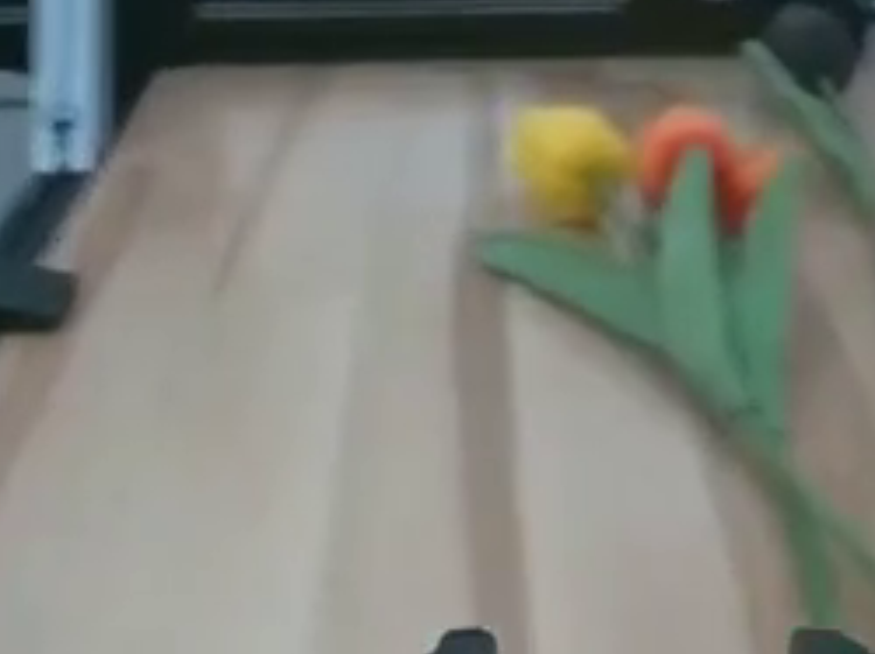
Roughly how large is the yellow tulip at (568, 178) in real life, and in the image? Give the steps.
Physical size ≈ 3.7 cm
Endpoints: (568, 106), (568, 225)
Size in pixels = 225 - 106 = 119 px
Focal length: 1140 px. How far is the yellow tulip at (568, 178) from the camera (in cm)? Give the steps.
Depth = focal length · physical size / size in pixels = 1140 · 3.7 / 119 = 35.4 cm
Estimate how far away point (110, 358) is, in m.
0.303
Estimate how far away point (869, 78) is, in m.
0.474
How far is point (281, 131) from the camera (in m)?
0.426
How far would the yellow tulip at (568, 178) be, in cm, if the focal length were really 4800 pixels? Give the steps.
Depth = focal length · physical size / size in pixels = 4800 · 3.7 / 119 = 149.2 cm
